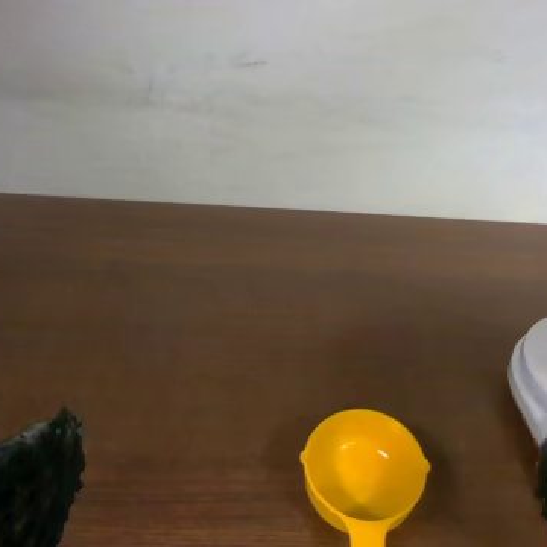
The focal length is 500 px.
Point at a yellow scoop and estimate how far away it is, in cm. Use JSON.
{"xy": [365, 461], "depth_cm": 28.2}
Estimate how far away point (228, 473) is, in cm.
28.6
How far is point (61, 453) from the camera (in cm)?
8.8
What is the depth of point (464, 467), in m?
0.302
